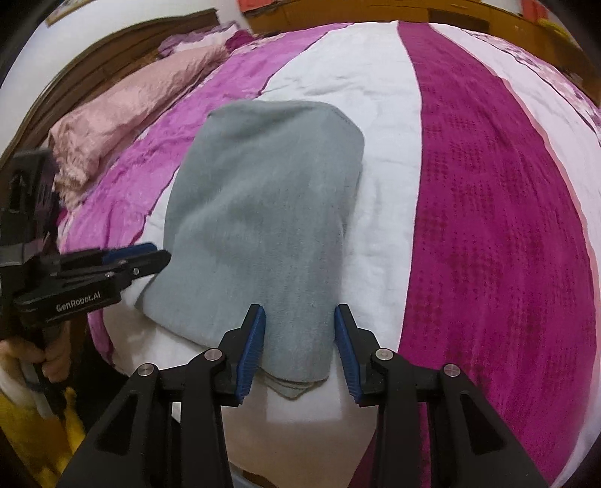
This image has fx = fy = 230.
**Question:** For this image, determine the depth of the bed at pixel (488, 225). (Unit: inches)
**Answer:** Measured from the camera, the bed at pixel (488, 225) is 4.6 inches away.

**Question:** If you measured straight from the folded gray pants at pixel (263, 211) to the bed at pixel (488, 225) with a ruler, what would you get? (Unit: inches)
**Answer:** The distance from the folded gray pants at pixel (263, 211) to the bed at pixel (488, 225) is 5.7 inches.

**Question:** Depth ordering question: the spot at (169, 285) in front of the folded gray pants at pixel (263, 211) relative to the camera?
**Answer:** No.

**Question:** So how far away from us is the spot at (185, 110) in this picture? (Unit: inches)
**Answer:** The depth of the spot at (185, 110) is 18.5 inches.

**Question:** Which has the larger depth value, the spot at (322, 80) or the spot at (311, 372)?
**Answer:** Of the spot at (322, 80) and the spot at (311, 372), the one farther from the camera is the spot at (322, 80).

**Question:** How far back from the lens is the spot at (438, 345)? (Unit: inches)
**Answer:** In camera coordinates, the spot at (438, 345) has a depth of 3.8 inches.

